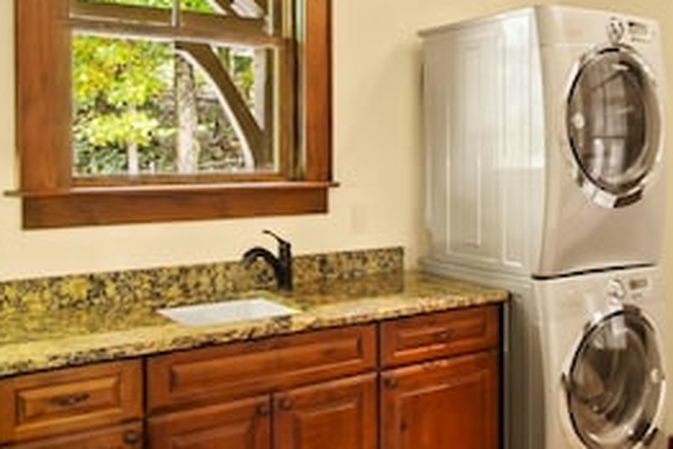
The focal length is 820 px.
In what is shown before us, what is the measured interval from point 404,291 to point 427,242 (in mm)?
519

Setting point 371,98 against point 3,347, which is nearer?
point 3,347

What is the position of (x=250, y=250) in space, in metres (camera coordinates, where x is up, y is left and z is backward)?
(-0.08, 0.30, -2.94)

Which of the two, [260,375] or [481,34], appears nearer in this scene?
[260,375]

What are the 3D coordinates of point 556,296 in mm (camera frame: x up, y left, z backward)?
(-236, -743, -2729)

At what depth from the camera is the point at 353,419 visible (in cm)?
254

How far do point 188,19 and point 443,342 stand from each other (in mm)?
1429

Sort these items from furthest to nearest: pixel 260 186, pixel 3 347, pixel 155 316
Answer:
pixel 260 186 > pixel 155 316 > pixel 3 347

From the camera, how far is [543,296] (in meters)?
2.72

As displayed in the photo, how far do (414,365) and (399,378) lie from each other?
0.07 metres

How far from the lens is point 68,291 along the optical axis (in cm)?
262

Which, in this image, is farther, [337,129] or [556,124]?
[337,129]

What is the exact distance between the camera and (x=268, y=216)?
300 cm

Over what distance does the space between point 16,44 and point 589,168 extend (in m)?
1.88

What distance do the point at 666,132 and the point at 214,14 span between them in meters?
1.72

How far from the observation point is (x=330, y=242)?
10.4 ft

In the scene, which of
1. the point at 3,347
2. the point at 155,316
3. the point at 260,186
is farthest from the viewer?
the point at 260,186

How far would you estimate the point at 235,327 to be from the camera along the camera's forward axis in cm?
231

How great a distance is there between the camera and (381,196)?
326 cm

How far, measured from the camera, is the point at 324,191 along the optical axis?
312 centimetres

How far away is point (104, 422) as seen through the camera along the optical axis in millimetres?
2139

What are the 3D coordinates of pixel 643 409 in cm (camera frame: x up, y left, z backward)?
(-67, -112, -298)

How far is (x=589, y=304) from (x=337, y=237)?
971mm
